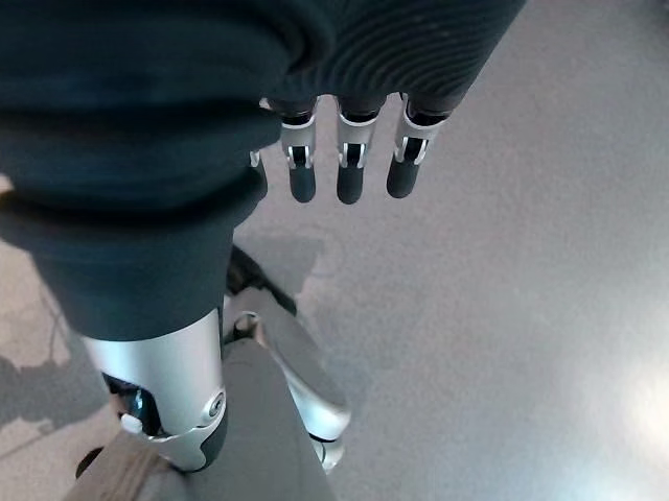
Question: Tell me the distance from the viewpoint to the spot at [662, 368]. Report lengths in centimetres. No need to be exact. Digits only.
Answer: 62

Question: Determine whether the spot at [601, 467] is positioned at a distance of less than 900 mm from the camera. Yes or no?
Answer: Yes.

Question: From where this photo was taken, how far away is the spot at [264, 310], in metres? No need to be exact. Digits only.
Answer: 0.35

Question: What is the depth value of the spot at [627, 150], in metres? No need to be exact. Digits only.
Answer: 0.64

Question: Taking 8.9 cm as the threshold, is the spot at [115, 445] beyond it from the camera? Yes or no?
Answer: Yes.

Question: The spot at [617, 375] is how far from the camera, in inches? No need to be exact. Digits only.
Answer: 24

